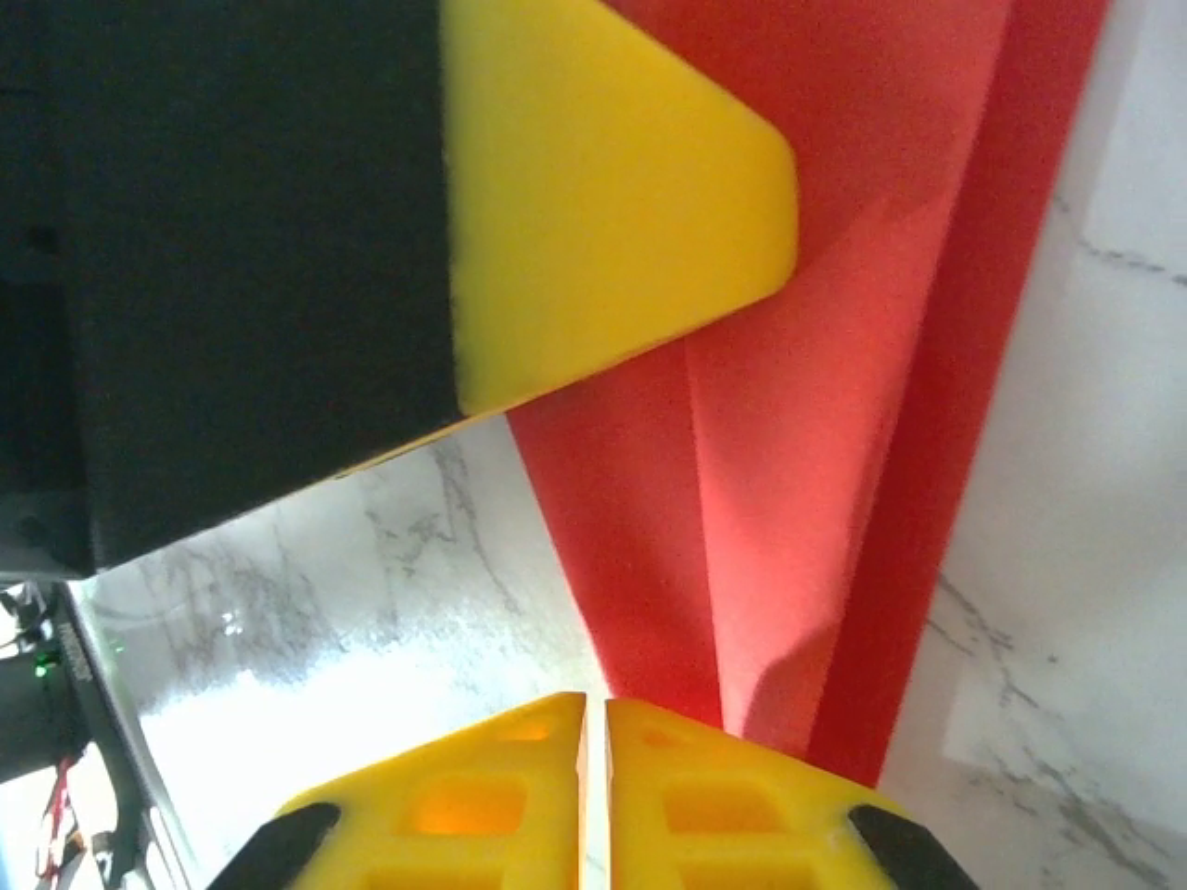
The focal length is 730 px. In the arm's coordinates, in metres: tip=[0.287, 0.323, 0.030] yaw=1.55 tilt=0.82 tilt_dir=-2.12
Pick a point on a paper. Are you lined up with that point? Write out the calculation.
Paper: pixel (816, 464)
Going straight down, the gripper lands at: (679, 695)
Error right in the picture ≈ 0.022 m
Error up in the picture ≈ 0.034 m
Picture right, in the arm's axes = (cos(yaw), sin(yaw)) = (cos(1.55), sin(1.55)) = (0.021, 1.000)
Picture up, in the arm's axes = (-sin(yaw), cos(yaw)) = (-1.000, 0.021)
Move = error right * picture right + error up * picture up = 0.022 * (0.021, 1.000) + 0.034 * (-1.000, 0.021) = (-0.034, 0.023) m
Target = tip + move = (0.287, 0.323) + (-0.034, 0.023) = (0.253, 0.346) m
Distance to move = sqrt((-0.034)^2 + 0.023^2) = 0.041 m
Lined up (within 0.02 m)? 0.041 >= 0.02, so no
